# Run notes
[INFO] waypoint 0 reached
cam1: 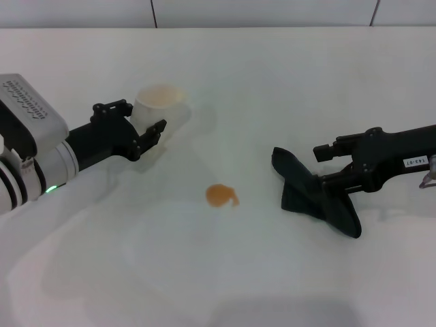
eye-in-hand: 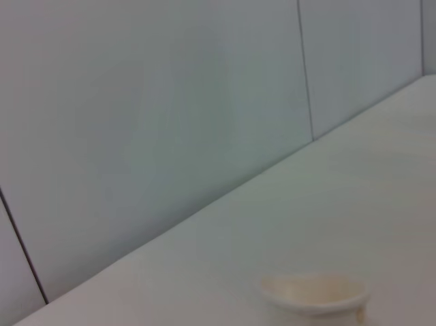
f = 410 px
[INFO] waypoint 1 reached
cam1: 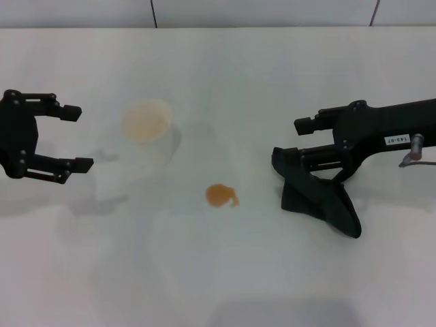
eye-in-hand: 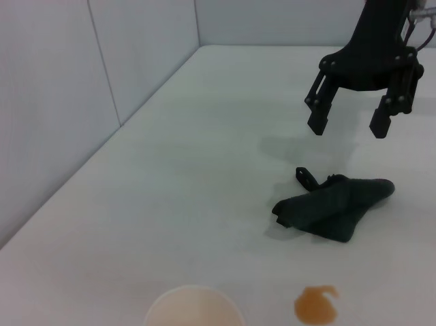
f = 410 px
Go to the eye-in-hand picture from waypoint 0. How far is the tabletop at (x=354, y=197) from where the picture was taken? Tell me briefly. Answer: Estimated at 423 millimetres.
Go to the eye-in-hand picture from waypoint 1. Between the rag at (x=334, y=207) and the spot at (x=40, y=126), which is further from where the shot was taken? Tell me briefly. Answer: The spot at (x=40, y=126), by depth.
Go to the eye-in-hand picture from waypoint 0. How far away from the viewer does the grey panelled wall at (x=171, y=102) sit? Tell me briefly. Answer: 424 millimetres or so.
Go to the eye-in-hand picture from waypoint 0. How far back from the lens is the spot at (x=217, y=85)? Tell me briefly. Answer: 461 millimetres from the camera.
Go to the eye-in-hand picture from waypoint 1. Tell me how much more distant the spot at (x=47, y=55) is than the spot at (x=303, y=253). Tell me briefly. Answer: 79 millimetres behind.
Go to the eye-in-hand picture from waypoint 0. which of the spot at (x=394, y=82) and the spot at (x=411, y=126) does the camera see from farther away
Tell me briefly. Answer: the spot at (x=394, y=82)
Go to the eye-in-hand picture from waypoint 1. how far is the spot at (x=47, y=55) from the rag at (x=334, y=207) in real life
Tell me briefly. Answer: About 386 millimetres, straight-line.
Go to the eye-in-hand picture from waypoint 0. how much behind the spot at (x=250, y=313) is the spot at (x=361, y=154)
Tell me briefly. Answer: Around 229 millimetres, I think.
